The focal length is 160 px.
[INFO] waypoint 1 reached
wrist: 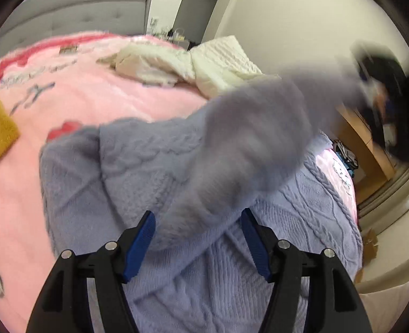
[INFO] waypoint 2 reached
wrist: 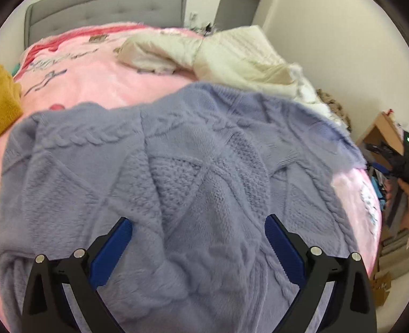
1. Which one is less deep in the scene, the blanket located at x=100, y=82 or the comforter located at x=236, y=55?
the blanket
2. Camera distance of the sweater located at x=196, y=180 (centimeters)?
15.1 centimeters
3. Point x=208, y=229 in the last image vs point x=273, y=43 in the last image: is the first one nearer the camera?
yes
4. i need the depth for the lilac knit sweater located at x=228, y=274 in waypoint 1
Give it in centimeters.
13.7 centimeters
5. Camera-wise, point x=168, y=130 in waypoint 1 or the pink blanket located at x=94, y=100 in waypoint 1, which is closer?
point x=168, y=130 in waypoint 1
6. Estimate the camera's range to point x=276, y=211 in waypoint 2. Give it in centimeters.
16.8 centimeters
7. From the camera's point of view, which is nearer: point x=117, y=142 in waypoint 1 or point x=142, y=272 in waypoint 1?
point x=142, y=272 in waypoint 1
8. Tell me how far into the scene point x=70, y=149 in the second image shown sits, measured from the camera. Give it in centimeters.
13.6 centimeters
